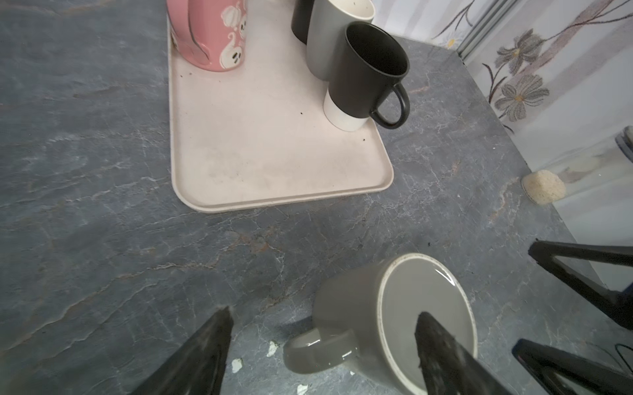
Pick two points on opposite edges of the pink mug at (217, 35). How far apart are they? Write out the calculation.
Physical size ≈ 8.2 cm
Endpoints: (172, 35), (245, 35)
Apparent size = 245 − 172 = 73 px
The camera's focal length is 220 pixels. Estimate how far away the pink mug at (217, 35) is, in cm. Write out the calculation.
Depth = focal length × physical size ÷ apparent size = 220 × 8.2 ÷ 73 = 24.7 cm
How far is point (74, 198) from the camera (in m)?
0.188
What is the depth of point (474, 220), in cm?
35.9
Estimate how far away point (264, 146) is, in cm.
27.2
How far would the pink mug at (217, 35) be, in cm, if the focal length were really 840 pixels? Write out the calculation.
Depth = focal length × physical size ÷ apparent size = 840 × 8.2 ÷ 73 = 94.4 cm
